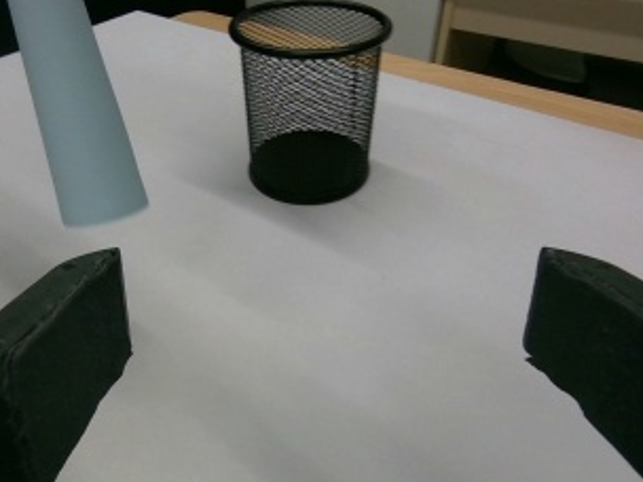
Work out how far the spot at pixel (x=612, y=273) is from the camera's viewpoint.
8 centimetres
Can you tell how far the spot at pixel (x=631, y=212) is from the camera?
29 centimetres
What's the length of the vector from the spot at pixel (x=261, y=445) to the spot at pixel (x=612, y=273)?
14 centimetres
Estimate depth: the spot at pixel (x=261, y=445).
18 centimetres
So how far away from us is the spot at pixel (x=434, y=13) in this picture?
137 centimetres
